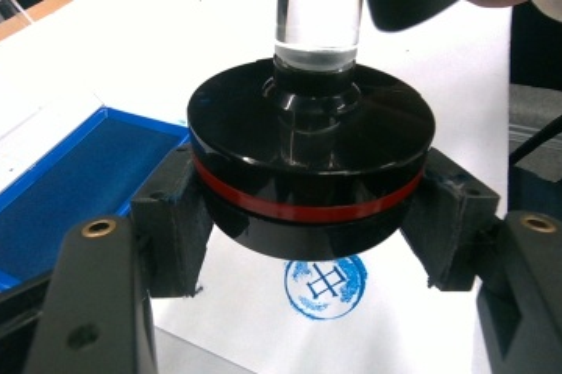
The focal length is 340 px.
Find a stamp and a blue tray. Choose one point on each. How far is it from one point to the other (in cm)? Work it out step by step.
Stamp: at (323, 284), depth ≈ 17.1 cm
Blue tray: at (78, 186), depth ≈ 20.5 cm
Difference across the image ≈ 15.3 cm
Depth difference = 20.5 - 17.1 = 3.4 cm
Total distance = sqrt(difference across the image^2 + depth difference^2) = sqrt(15.3^2 + 3.4^2) = 15.7 cm
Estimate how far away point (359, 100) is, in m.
0.074
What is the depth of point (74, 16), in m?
0.397
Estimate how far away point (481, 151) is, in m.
0.222
